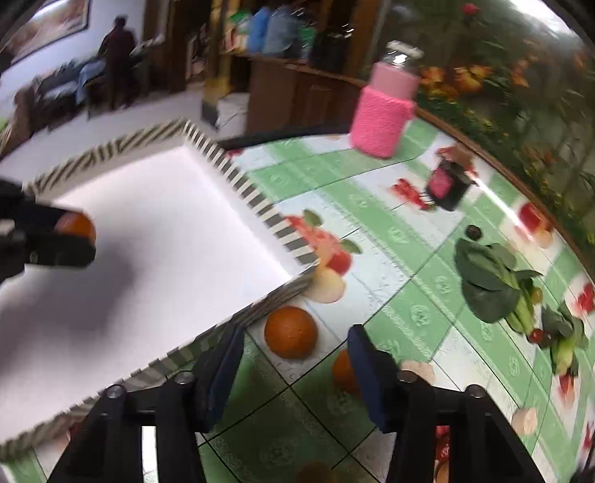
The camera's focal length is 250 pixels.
Give the depth of point column 493, row 261 relative to the camera.
1: 40.9 cm
2: 21.3 cm
3: 11.1 cm
4: 5.8 cm
2
Given point column 346, row 58 and point column 498, row 219, return the one farther from the camera.
1: point column 346, row 58
2: point column 498, row 219
1
Give me the range from the camera to point column 209, row 297.
1: 30.2 cm
2: 15.5 cm
2
What is the distance between the camera and point column 349, row 158?
1: 33.8 cm
2: 49.1 cm
1
How far does point column 253, row 81 lie from the point of view of this shot?
1: 83.9 cm
2: 134.6 cm
2
What's the distance from my viewpoint to point column 315, row 89?
1: 117.4 cm
2: 231.9 cm
1
